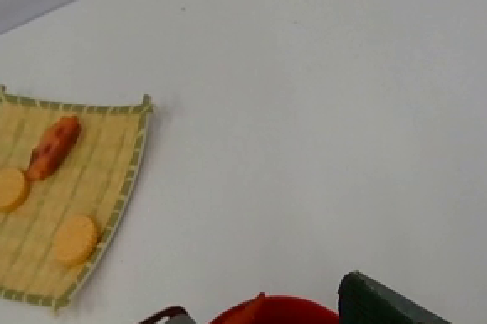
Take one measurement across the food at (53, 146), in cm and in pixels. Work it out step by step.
Physical size ≈ 7.5 cm
Opposite edges: (32, 179), (74, 116)
Size in pixels = sqrt((74 - 32)^2 + (179 - 116)^2) = 76 px
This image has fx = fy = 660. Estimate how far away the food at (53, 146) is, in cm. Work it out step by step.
Distance = focal length * physical size / size in pixels = 660 * 7.5 / 76 = 65.1 cm
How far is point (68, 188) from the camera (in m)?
0.640
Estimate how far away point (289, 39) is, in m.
0.613
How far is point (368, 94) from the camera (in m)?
0.548
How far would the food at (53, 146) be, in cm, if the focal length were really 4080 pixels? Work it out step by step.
Distance = focal length * physical size / size in pixels = 4080 * 7.5 / 76 = 402.6 cm
